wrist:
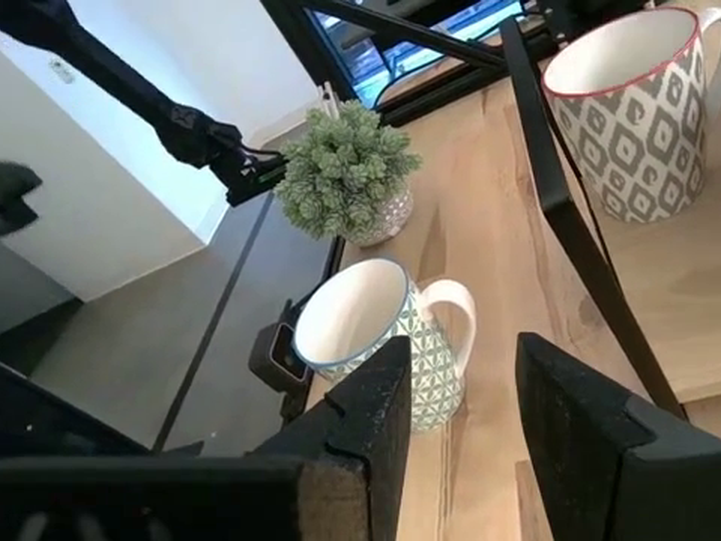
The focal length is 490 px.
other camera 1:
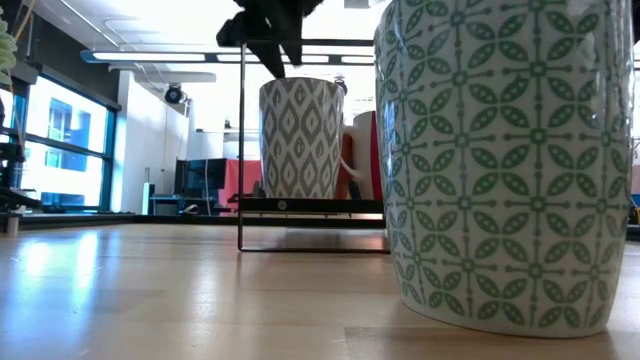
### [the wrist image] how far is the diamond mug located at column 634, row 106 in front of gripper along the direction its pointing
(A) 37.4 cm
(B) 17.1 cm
(B)

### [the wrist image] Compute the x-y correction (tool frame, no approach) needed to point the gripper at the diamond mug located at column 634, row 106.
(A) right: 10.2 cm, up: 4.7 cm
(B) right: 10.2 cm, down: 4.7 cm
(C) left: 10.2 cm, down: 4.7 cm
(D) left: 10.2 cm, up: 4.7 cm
(A)

